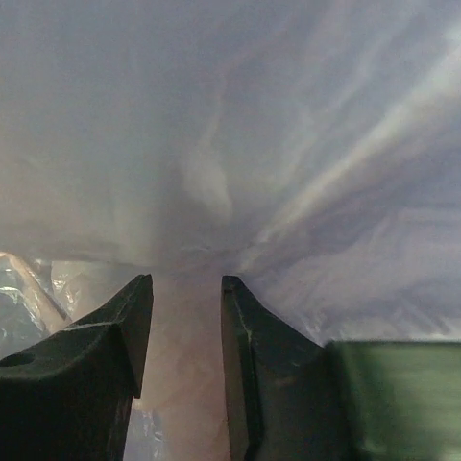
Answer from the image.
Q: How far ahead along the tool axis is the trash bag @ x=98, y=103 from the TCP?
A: approximately 2.5 inches
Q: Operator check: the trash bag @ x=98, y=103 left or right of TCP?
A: left
